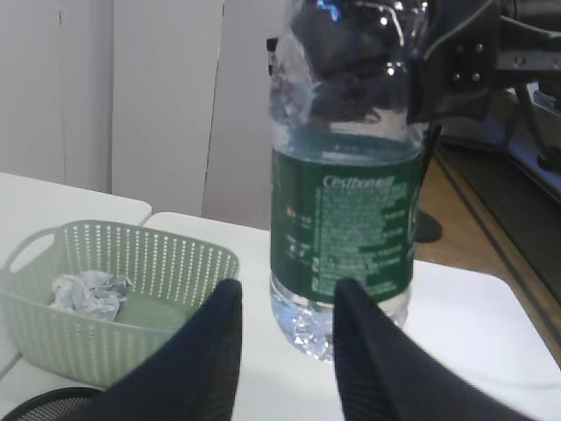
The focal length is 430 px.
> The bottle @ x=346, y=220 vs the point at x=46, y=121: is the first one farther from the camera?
No
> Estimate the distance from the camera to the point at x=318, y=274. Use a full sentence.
The camera depth at the point at x=318, y=274 is 17.8 cm.
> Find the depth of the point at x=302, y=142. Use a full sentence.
The distance between the camera and the point at x=302, y=142 comes out to 16.8 cm.
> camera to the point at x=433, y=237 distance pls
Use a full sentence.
The camera is separated from the point at x=433, y=237 by 253.3 cm.
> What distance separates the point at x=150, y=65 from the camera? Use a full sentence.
In this image, the depth of the point at x=150, y=65 is roughly 162.7 cm.
